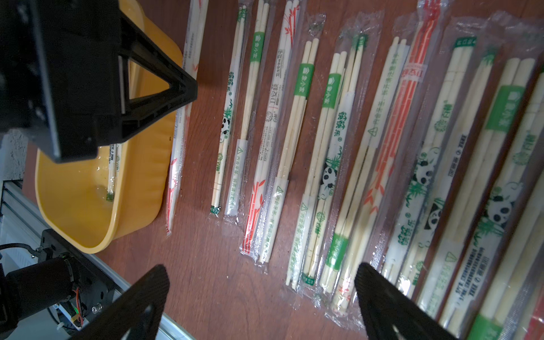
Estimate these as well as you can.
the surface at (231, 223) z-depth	20.0 centimetres
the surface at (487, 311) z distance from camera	12.3 centimetres
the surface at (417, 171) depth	13.8 centimetres
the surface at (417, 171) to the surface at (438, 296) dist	8.2 centimetres
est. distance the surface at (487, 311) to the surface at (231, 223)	19.7 centimetres
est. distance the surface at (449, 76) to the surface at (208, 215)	23.4 centimetres
